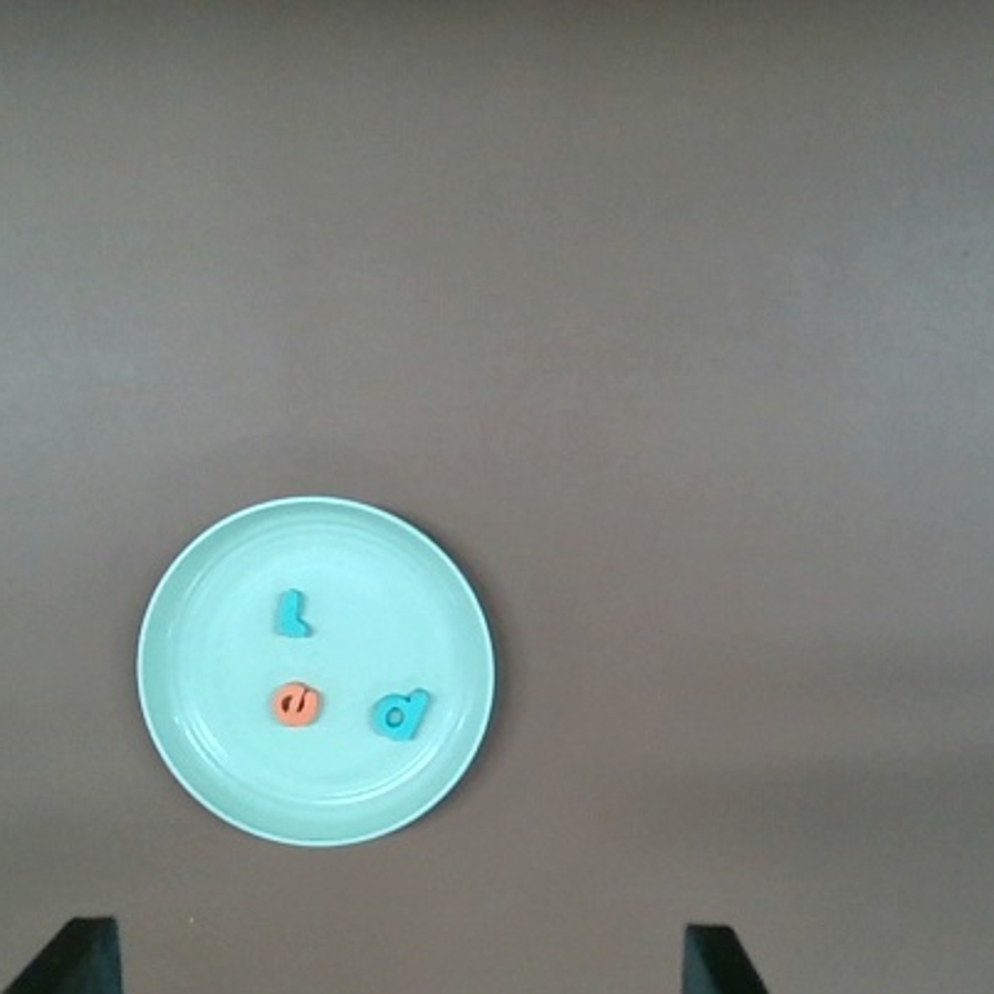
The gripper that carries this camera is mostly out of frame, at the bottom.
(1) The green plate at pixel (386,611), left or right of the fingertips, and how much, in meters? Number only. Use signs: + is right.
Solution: -0.035
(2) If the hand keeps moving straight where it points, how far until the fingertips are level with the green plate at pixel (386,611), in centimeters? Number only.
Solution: 38.8
